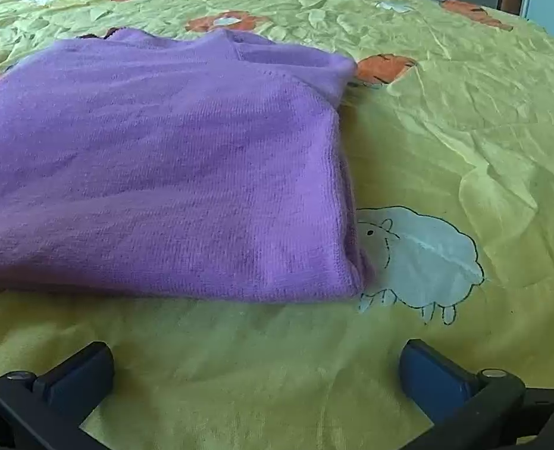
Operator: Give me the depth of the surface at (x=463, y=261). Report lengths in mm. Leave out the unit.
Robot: 181
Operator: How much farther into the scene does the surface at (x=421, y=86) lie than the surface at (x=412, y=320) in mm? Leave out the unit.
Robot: 175
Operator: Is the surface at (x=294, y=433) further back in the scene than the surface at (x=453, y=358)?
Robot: no
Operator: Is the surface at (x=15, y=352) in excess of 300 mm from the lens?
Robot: no
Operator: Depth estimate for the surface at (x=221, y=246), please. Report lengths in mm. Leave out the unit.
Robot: 156
